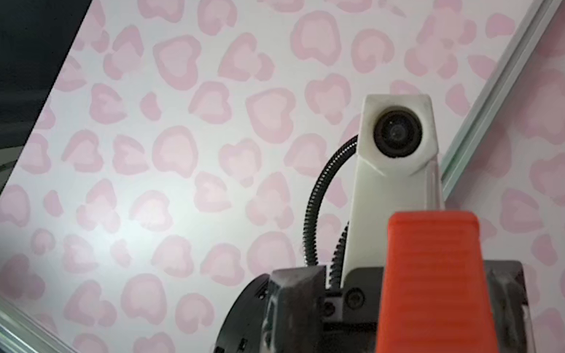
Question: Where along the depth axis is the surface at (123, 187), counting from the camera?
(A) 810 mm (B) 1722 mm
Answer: A

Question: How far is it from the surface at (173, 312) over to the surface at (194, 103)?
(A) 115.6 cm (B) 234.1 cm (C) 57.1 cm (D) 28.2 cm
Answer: D

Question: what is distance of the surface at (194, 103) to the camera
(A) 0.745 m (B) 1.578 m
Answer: A

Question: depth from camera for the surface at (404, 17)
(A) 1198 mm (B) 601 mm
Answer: B

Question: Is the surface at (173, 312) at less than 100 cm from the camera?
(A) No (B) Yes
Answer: B

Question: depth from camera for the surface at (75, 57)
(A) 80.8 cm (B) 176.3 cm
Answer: A

